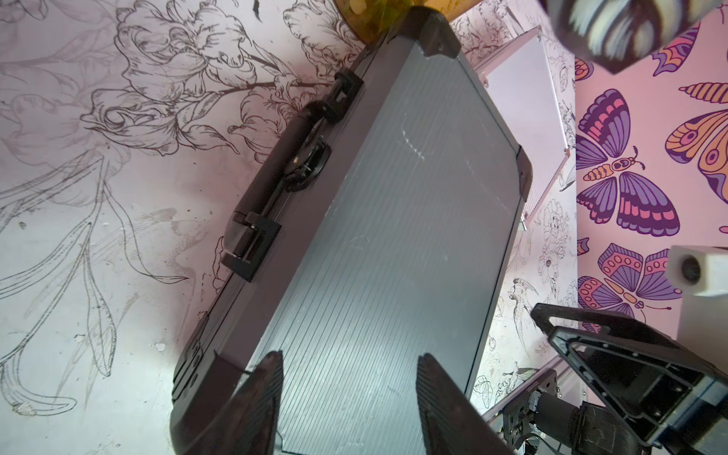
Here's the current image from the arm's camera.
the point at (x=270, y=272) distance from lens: 0.139 m
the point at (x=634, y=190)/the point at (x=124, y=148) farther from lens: The point at (x=634, y=190)
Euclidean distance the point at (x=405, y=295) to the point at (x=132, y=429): 0.211 m
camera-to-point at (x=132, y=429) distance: 0.179 m
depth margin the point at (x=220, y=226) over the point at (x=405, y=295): 0.028 m
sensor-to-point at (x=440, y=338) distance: 0.199 m
